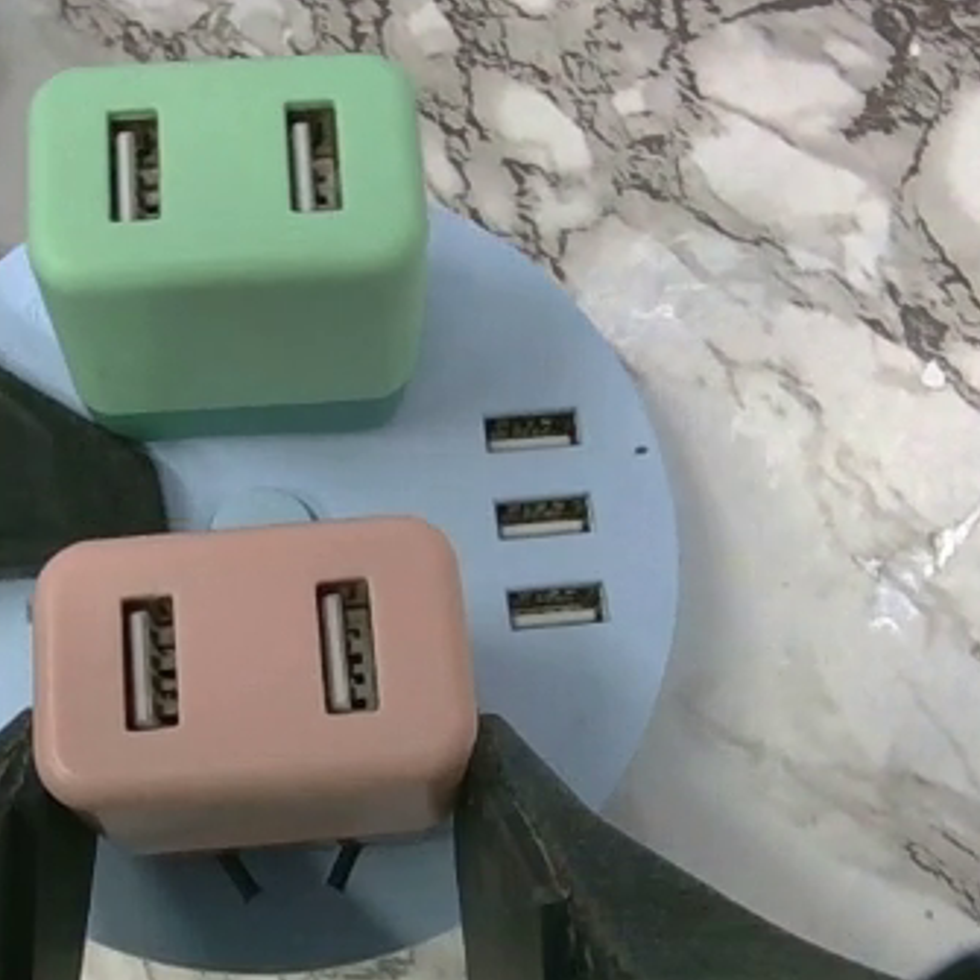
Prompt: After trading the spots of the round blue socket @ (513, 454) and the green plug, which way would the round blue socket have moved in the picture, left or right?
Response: Left.

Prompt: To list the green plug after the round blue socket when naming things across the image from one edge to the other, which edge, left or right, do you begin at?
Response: Right.

